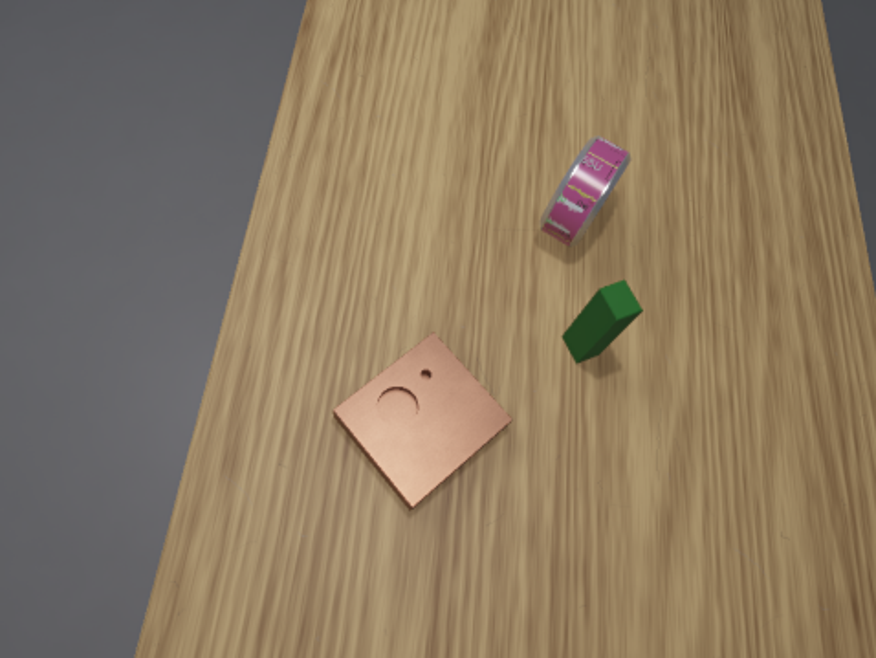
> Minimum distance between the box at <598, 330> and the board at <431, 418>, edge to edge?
75 mm
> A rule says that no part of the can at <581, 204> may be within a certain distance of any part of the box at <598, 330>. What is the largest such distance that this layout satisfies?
58 mm
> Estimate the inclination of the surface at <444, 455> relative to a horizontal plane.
0 degrees
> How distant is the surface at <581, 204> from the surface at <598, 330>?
97 mm
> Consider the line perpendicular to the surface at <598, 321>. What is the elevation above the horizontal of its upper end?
0 degrees
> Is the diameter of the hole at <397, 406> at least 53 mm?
Nope
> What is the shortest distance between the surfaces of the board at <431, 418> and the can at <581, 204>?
122 mm
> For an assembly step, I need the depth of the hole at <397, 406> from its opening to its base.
8 mm
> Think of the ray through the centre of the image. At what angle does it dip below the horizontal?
67 degrees
